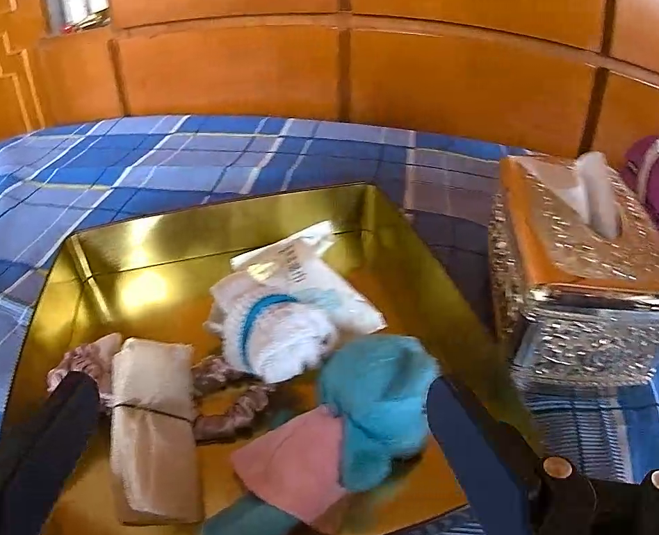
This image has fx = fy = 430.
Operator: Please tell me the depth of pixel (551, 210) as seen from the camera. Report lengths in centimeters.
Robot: approximately 24.9 centimeters
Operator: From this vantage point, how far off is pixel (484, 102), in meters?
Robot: approximately 0.559 meters
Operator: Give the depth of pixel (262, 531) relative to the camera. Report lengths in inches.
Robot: approximately 6.5 inches
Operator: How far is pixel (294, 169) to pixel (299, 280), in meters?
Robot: approximately 0.236 meters
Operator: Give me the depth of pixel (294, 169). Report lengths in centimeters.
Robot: approximately 48.6 centimeters
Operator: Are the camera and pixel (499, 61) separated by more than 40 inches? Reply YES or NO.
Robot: NO
